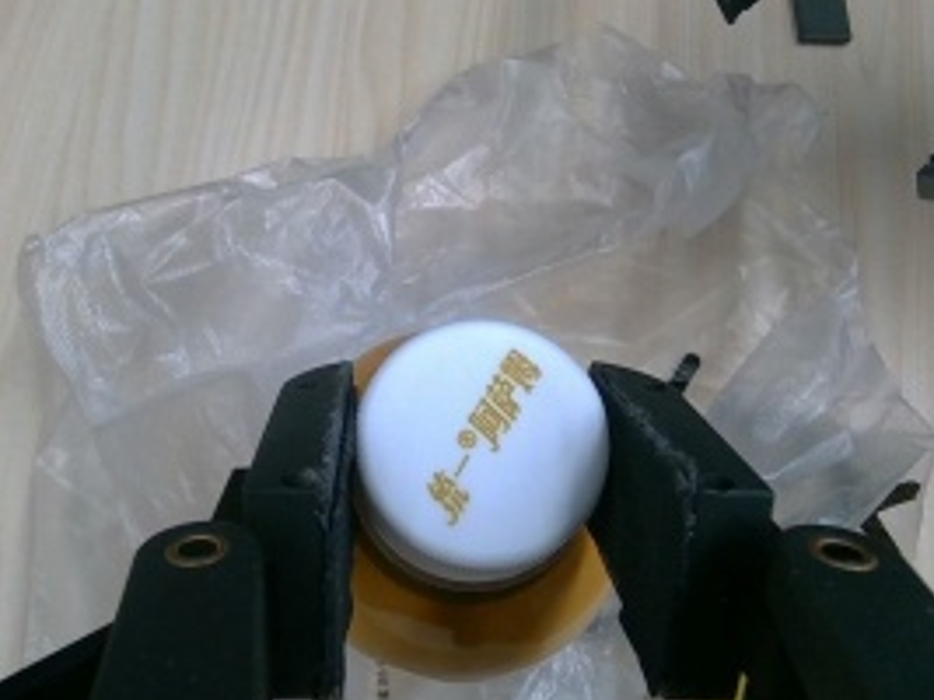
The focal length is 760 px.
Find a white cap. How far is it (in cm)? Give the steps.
Location: (480, 404)
Endpoints: (482, 323), (482, 586)
Apparent span = 586 − 323 = 263 px
Real span ≈ 3.1 cm
Depth = focal length × real span ÷ apparent span = 760 × 3.1 ÷ 263 = 9.0 cm
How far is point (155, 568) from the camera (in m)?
0.067
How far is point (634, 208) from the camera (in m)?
0.271
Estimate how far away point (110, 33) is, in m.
0.304
